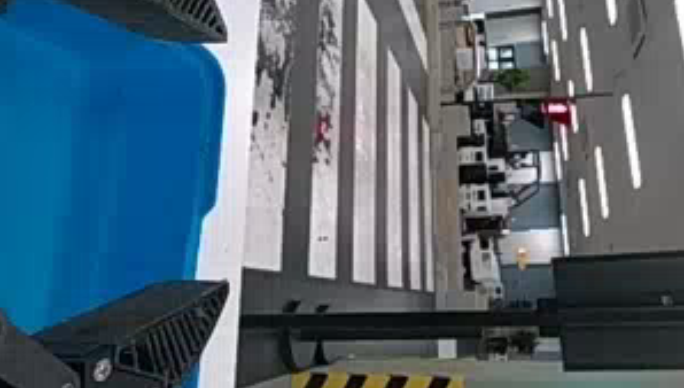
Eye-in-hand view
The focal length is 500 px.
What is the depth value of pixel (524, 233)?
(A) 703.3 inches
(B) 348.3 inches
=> B
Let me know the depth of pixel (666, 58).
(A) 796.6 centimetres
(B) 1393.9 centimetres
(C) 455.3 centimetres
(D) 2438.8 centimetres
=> C
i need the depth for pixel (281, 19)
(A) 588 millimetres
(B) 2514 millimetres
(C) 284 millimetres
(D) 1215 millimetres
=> B
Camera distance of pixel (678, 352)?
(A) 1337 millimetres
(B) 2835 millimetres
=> A
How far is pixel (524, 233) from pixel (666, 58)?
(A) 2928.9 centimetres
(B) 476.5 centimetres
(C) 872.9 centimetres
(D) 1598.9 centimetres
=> B
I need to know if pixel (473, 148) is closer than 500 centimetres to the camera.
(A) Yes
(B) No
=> B
